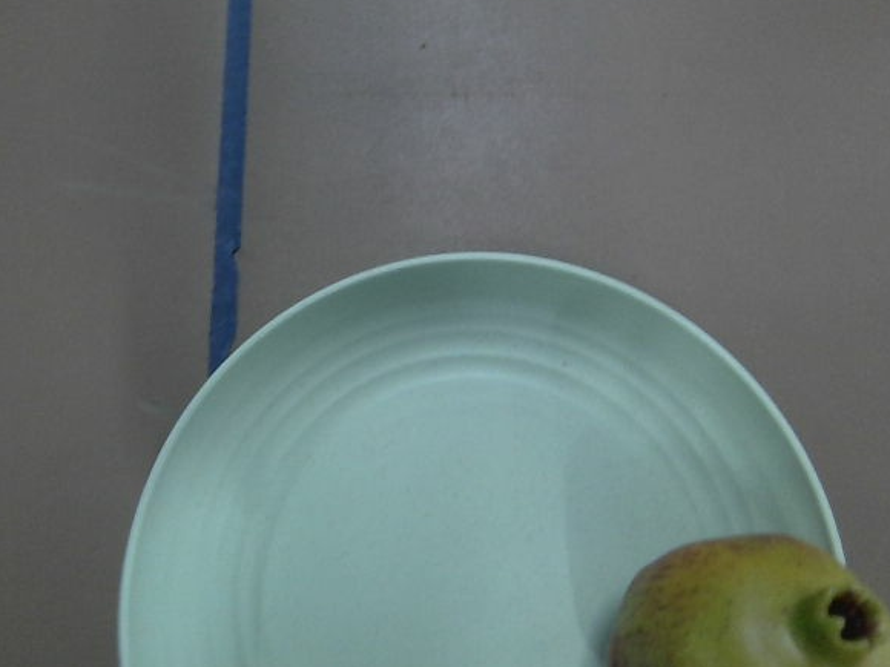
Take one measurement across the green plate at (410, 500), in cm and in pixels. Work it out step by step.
Real size ~ 21.5 cm
Edges: (151, 476), (815, 476)
Size in the image = 815 - 151 = 664 px
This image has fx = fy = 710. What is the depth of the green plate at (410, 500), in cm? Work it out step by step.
Distance from the camera = focal length * real size / size in the image = 710 * 21.5 / 664 = 23.0 cm
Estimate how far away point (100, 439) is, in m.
0.26
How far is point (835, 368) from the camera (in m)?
0.27
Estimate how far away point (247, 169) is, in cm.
27.9
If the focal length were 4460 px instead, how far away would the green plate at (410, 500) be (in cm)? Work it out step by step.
Distance from the camera = focal length * real size / size in the image = 4460 * 21.5 / 664 = 144.4 cm
